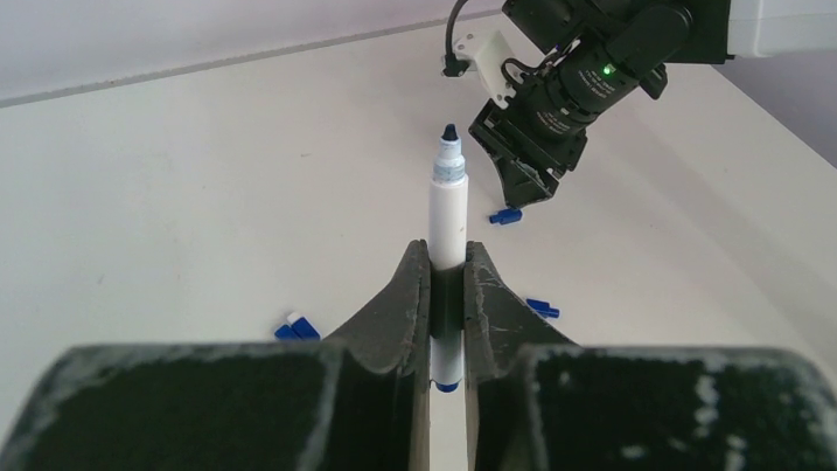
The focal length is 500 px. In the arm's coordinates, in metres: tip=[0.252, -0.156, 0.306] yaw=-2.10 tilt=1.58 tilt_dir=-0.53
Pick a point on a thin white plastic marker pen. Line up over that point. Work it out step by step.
Thin white plastic marker pen: pixel (447, 191)
Where the gripper would land: (391, 470)
Error right in the picture ≈ -0.006 m (as if seen from straight overhead; perspective puts the point's pixel right of the landing spot)
Error up in the picture ≈ -0.007 m (as if seen from straight overhead; perspective puts the point's pixel above the landing spot)
Picture right, in the arm's axes = (cos(yaw), sin(yaw)) = (cos(-2.10), sin(-2.10)) = (-0.505, -0.863)
Picture up, in the arm's axes = (-sin(yaw), cos(yaw)) = (0.863, -0.505)
Move = error right × picture right + error up × picture up = -0.006 × (-0.505, -0.863) + (-0.007) × (0.863, -0.505) = (-0.003, 0.009) m
Goal = tip + move = (0.252, -0.156) + (-0.003, 0.009) = (0.249, -0.147) m
Distance to move = √((-0.003)² + 0.009²) = 0.009 m
Lined up before the move (within 0.02 m)? 0.009 < 0.02, so yes
